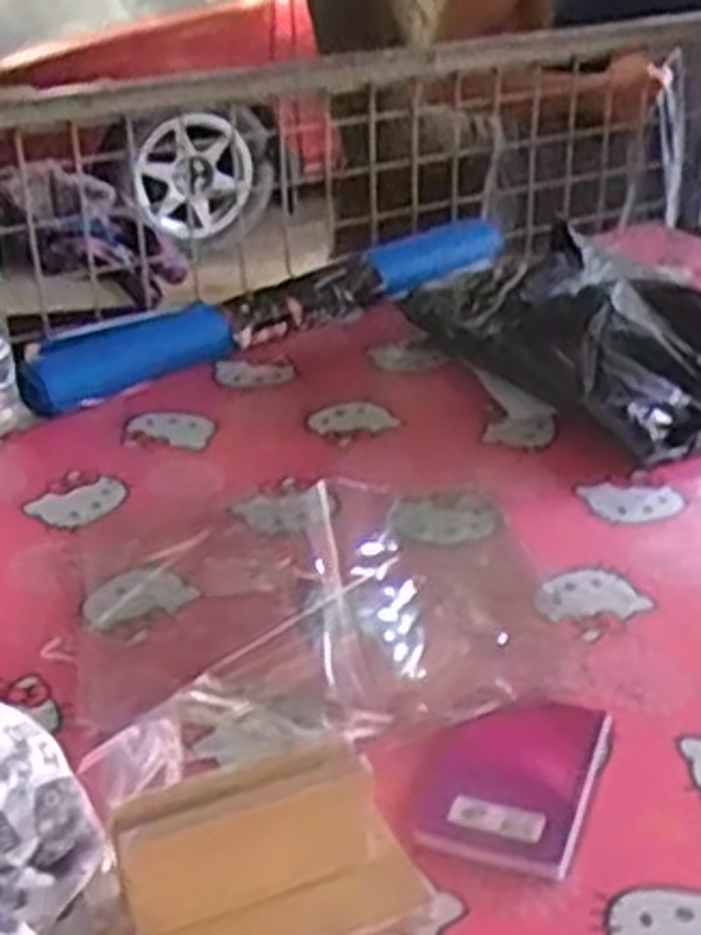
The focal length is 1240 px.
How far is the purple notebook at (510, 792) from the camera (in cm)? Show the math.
Endpoints: (534, 702), (490, 866)
Actual span ≈ 9.7 cm
Span in pixels = √((534 - 490)² + (866 - 702)²) = 170 px
Depth = focal length · actual span / span in pixels = 1240 · 9.7 / 170 = 70.8 cm
